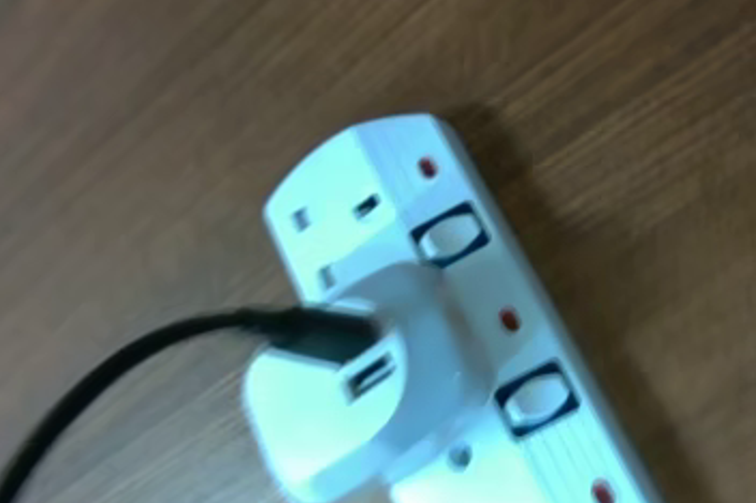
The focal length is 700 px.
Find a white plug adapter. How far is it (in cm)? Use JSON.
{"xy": [357, 420], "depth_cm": 17.0}
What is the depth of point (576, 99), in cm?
21.1
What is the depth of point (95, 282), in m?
0.306
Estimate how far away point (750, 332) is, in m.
0.186
